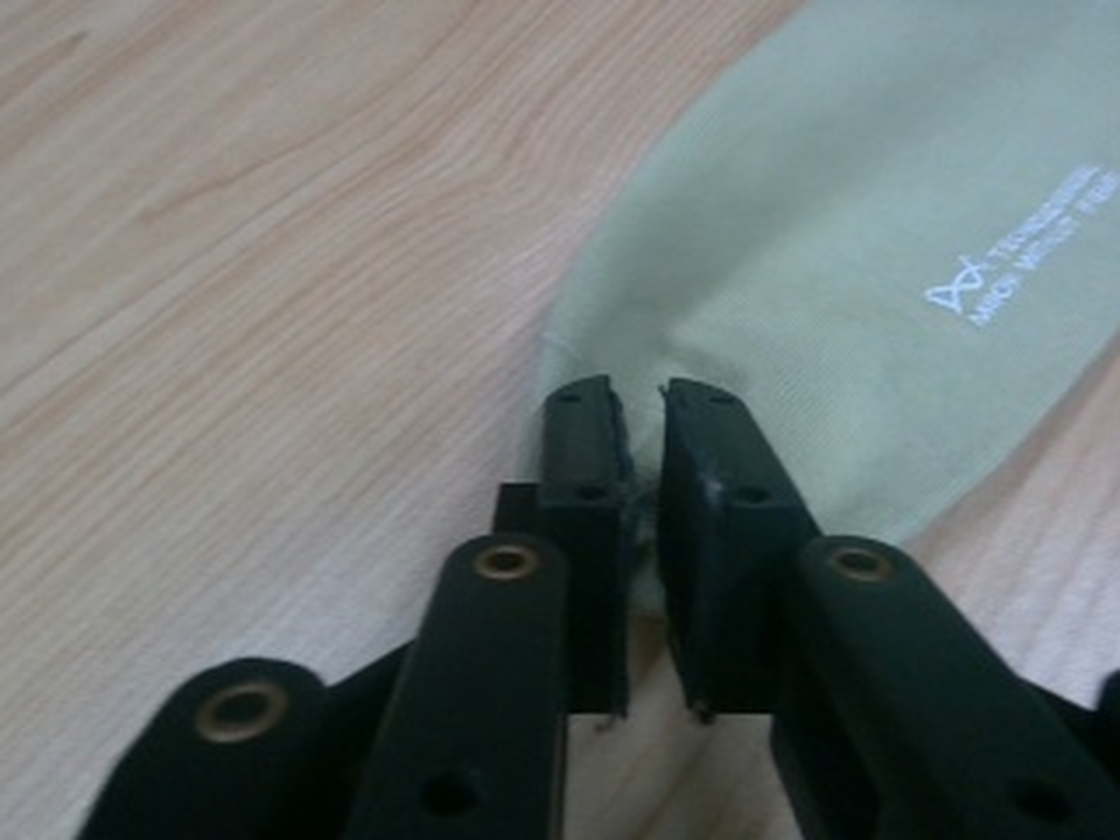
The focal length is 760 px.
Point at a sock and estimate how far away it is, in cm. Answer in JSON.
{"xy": [890, 236], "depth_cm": 11.5}
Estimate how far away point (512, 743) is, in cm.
5.1
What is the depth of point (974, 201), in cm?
11.8
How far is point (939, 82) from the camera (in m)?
0.131
